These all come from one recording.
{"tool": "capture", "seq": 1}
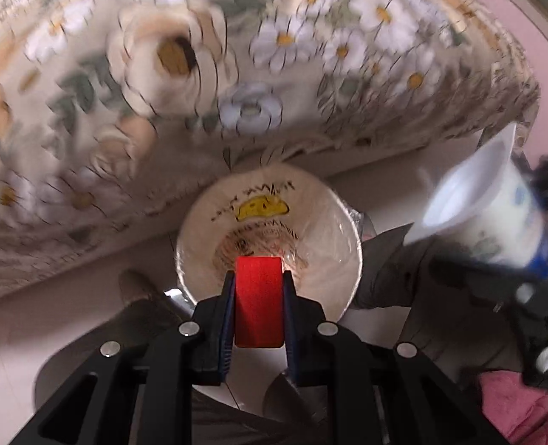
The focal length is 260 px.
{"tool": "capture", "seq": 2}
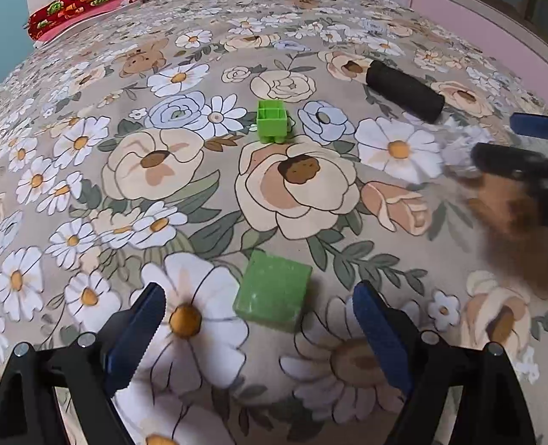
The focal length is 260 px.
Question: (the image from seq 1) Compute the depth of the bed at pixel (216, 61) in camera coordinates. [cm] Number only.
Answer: 14.2

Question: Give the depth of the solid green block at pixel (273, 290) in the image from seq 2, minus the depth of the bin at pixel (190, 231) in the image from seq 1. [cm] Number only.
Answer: -24.2

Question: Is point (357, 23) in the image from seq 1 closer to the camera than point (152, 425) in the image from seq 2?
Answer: no

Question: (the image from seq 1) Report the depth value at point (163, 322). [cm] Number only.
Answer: 35.9

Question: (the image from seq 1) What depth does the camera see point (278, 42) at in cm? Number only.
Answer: 14.9

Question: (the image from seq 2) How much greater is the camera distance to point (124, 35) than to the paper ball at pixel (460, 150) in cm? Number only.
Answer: 29.6

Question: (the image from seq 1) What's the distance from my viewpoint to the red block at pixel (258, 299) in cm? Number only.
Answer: 10.3

